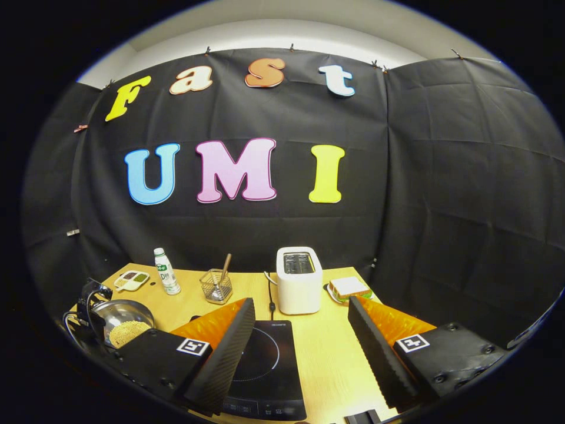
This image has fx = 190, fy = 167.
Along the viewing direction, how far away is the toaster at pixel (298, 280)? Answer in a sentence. Relative to the camera, the toaster at pixel (298, 280) sits at a depth of 45.8 centimeters.
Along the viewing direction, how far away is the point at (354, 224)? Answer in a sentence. Relative to the camera, the point at (354, 224) sits at a depth of 94.4 centimeters.
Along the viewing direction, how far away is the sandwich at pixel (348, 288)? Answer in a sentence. Relative to the camera, the sandwich at pixel (348, 288) sits at a depth of 53.1 centimeters.
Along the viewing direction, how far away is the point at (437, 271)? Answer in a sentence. Relative to the camera, the point at (437, 271) sits at a depth of 62.2 centimeters.
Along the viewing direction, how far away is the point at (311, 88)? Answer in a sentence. Relative to the camera, the point at (311, 88) sits at a depth of 77.7 centimeters.
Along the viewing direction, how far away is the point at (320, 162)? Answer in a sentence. Relative to the camera, the point at (320, 162) sits at a depth of 85.9 centimeters.
